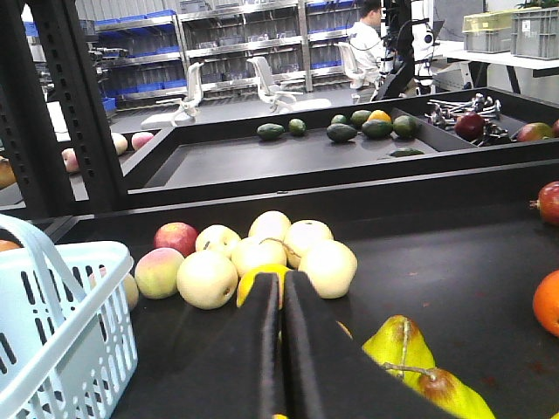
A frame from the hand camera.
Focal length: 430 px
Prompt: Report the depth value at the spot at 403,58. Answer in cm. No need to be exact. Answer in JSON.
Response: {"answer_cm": 245}

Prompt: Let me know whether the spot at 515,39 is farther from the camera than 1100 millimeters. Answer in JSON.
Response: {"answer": true}

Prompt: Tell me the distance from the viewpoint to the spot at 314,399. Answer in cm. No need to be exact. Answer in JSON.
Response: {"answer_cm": 6}

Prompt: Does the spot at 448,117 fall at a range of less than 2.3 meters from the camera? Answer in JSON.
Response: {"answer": true}

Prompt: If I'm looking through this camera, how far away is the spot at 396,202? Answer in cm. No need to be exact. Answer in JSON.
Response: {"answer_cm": 83}

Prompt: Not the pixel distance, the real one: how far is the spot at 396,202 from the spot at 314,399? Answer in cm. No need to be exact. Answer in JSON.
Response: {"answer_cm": 80}

